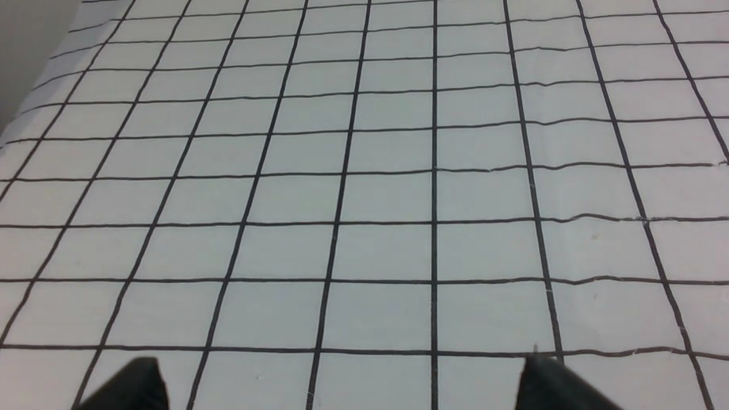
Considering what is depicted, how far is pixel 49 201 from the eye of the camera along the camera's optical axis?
395mm

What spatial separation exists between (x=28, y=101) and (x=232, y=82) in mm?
146

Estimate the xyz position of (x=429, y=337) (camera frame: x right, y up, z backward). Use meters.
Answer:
(0.028, -0.056, -0.304)

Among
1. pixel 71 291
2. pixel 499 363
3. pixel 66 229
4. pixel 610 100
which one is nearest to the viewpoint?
pixel 499 363

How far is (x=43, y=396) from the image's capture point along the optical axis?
11.56 inches

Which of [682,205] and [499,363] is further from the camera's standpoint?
[682,205]

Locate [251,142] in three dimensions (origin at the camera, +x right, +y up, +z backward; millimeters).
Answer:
(-67, 37, -422)

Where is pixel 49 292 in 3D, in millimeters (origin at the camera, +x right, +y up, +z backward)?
(-153, -42, -340)

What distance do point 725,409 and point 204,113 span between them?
324mm

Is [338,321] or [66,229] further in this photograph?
[66,229]

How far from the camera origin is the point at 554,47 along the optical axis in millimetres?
472

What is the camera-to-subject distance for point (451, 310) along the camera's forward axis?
1.030ft

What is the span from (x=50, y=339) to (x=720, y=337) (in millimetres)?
285

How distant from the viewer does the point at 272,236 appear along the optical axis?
35.8cm

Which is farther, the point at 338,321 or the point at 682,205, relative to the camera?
the point at 682,205

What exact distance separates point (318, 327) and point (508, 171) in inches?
5.47

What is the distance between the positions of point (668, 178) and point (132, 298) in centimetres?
27.0

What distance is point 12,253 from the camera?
1.192 ft

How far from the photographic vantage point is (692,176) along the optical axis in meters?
0.367

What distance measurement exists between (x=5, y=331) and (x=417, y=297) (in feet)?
0.626

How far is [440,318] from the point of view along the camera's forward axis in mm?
311

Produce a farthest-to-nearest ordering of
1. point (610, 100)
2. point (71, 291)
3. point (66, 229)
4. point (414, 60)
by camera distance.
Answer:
point (414, 60) > point (610, 100) > point (66, 229) > point (71, 291)

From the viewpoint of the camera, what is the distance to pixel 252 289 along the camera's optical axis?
0.332 metres
